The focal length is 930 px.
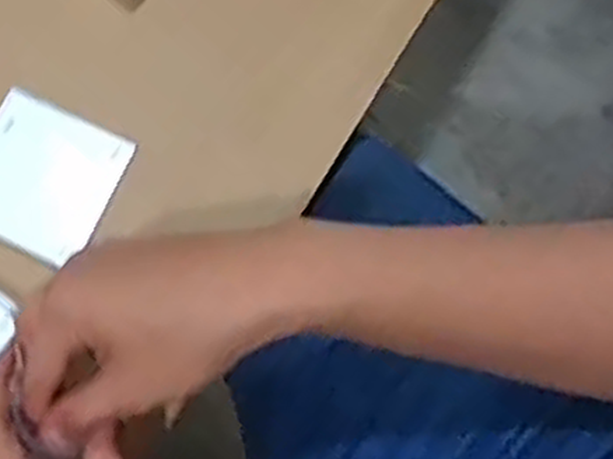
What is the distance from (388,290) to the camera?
1.357 ft

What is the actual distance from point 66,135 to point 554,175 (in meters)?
1.039

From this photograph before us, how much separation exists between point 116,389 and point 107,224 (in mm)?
194

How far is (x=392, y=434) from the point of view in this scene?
1.640ft

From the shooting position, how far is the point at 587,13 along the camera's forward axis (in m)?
1.551

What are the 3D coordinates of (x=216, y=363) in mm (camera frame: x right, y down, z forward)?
(-40, 57, 410)

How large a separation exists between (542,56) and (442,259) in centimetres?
116.7

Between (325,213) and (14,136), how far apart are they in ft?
0.673

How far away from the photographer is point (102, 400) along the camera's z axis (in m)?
0.419

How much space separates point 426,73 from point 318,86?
86.0 cm

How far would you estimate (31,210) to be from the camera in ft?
1.778

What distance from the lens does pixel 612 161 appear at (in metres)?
1.491

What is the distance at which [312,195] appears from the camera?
1.958 feet

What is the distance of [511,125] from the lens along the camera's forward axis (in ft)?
4.799

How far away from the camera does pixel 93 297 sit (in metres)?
0.403

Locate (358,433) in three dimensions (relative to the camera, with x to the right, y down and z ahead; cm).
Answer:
(2.4, 10.4, 50.8)

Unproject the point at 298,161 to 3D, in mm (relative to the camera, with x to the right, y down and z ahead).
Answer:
(-6, -44, 600)
